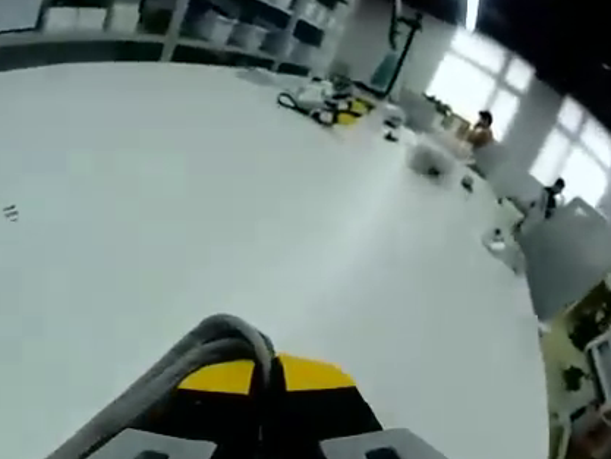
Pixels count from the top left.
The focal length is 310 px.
Q: checking depth order, the white table at [227, 192] or the point at [221, 88] nearer the camera?
A: white table at [227, 192]
Q: When you look at this picture and think about how far things are from the camera, which would you say is nearer, the point at [68, 192] or the point at [46, 333]?
A: point at [46, 333]
Q: Please give distance of the point at [68, 192] from the white table at [227, 192]. Use mm. Number only.
A: 184
